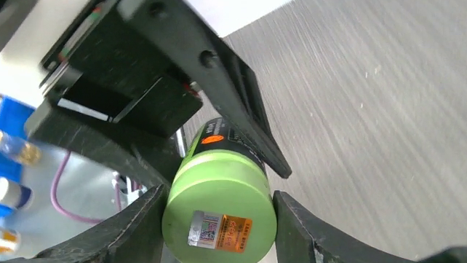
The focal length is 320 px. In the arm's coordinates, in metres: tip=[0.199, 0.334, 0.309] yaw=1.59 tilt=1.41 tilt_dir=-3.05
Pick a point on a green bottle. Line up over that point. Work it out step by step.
Green bottle: at (220, 218)
Spot straight below the gripper: (218, 195)
Offset right in the image ≈ 0.006 m
Offset up in the image ≈ -0.016 m
Image right, in the arm's axes = (cos(yaw), sin(yaw)) = (cos(1.59), sin(1.59)) = (-0.019, 1.000)
Image up, in the arm's axes = (-sin(yaw), cos(yaw)) = (-1.000, -0.019)
Move = offset right · image right + offset up · image up = 0.006 · (-0.019, 1.000) + (-0.016) · (-1.000, -0.019) = (0.016, 0.006) m
Goal = tip + move = (0.199, 0.334) + (0.016, 0.006) = (0.215, 0.340) m
Length of the move = √(0.016² + 0.006²) = 0.017 m
Lined up to begin with (within 0.02 m)? 0.017 < 0.02, so yes
